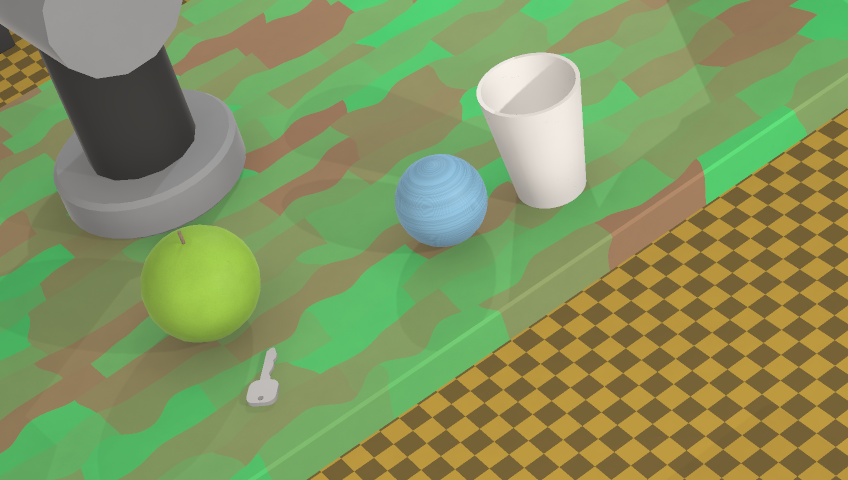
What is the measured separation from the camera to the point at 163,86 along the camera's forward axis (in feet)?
4.169

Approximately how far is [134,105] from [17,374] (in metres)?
0.208

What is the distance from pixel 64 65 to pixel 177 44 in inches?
11.95

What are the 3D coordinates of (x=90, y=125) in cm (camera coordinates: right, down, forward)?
(-24.1, -8.3, 126.5)

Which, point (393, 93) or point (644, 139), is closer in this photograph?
point (644, 139)

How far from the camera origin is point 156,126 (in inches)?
50.22

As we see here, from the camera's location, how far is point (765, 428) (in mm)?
2208

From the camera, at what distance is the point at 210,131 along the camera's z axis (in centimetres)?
131.8

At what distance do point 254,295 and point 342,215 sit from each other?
121 mm

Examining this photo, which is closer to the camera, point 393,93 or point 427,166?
point 427,166

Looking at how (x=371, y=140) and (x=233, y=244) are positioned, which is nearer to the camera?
(x=233, y=244)

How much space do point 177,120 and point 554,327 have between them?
1.211 meters

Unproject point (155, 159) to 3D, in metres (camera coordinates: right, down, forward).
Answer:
(-0.197, -0.059, 1.288)

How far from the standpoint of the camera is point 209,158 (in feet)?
4.242

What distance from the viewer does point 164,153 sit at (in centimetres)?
129.0

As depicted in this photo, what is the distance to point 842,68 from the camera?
1261 mm

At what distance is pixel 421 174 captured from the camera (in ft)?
3.862
